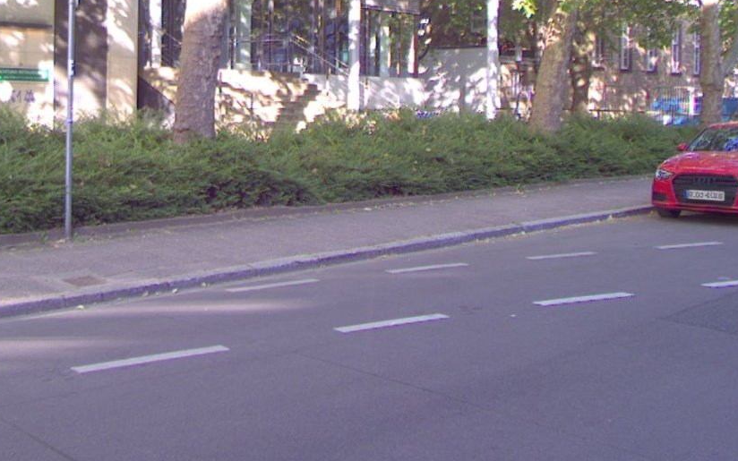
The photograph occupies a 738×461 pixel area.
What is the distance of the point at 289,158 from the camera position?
12198mm

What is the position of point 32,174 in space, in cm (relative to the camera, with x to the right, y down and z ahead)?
(-357, -53, 908)

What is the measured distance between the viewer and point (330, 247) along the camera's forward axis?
960 cm

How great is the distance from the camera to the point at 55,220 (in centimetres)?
908

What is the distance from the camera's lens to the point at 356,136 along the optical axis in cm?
1454

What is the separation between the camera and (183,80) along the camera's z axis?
1106 centimetres

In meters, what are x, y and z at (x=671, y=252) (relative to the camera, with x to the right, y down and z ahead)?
(3.13, 0.18, 10.40)

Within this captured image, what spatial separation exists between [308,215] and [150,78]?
1019 centimetres

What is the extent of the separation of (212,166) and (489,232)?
3.53 meters

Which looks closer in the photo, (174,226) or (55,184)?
(55,184)

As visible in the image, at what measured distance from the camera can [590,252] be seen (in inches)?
406

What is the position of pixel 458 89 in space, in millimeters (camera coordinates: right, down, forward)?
(4309, -6763, 45208)

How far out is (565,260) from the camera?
9.59 m

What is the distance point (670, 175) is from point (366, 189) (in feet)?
14.2

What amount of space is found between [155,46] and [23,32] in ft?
13.8

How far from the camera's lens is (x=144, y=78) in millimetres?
20314

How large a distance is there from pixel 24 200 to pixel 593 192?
1018 centimetres

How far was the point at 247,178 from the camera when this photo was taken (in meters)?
11.1

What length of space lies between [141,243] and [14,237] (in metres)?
1.29

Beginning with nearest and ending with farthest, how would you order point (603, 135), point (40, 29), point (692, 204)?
point (692, 204) → point (40, 29) → point (603, 135)

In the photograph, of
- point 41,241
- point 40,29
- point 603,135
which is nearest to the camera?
point 41,241

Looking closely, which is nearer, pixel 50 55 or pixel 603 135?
pixel 50 55
